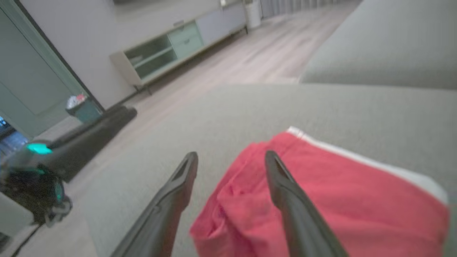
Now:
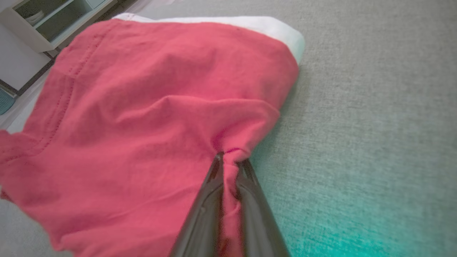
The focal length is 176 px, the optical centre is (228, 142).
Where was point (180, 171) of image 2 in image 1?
out of view
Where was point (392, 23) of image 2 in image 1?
out of view
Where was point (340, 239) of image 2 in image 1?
out of view
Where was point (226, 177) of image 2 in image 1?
out of view
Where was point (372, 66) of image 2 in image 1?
out of view
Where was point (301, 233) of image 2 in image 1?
out of view
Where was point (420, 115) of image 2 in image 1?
out of view
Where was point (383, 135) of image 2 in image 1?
out of view
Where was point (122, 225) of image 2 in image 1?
out of view
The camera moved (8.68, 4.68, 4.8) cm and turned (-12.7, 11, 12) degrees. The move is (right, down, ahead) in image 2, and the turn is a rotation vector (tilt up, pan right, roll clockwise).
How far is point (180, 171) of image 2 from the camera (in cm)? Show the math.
Same point in image 1: out of view, so can't triangulate
Estimated depth ≈ 9.7 cm
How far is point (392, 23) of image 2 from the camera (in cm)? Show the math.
Same point in image 1: out of view, so can't triangulate
Estimated depth ≈ 11.7 cm
